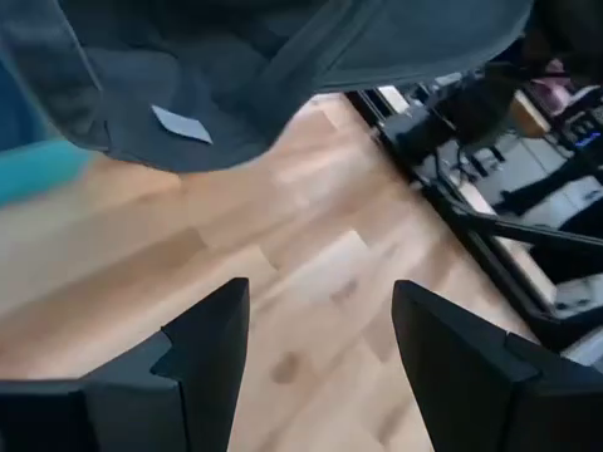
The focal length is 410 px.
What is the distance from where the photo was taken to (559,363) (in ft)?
0.215

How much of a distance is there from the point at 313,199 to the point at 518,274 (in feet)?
1.428

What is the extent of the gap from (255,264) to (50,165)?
0.642 feet

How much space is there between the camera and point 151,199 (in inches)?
14.35

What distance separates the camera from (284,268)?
1.386 ft

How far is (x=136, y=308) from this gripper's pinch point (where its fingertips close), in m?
0.245

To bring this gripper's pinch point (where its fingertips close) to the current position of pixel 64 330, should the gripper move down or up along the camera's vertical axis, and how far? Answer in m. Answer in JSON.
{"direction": "down", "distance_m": 0.052}

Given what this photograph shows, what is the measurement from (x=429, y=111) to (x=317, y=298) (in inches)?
14.15

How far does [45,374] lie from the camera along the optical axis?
254 millimetres

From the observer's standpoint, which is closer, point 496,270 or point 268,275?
point 268,275

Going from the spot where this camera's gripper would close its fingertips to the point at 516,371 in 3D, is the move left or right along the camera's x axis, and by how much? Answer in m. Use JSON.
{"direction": "right", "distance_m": 0.026}

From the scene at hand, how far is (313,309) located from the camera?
420 millimetres

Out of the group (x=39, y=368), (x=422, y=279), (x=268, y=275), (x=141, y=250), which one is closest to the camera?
(x=39, y=368)

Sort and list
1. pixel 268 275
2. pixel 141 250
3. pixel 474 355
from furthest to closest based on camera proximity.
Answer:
pixel 268 275, pixel 141 250, pixel 474 355

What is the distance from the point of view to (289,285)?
416 mm

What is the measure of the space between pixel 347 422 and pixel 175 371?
36.2cm

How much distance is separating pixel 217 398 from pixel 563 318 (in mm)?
707

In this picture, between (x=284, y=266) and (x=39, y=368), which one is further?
(x=284, y=266)

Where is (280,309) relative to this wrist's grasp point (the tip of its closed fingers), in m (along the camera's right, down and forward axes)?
(-0.028, 0.061, 0.284)

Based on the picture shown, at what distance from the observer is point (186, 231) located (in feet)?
1.215

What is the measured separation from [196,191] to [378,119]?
39.8cm

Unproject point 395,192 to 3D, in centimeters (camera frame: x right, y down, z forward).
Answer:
(14.5, -5.2, 63.6)

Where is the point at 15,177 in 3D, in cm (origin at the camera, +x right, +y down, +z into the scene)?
(-19.3, -3.3, 26.8)

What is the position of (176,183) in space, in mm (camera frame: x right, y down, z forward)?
(-121, -41, 390)

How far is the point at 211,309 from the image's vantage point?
0.083 meters

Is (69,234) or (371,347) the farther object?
(371,347)

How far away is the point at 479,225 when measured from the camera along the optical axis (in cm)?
65.1
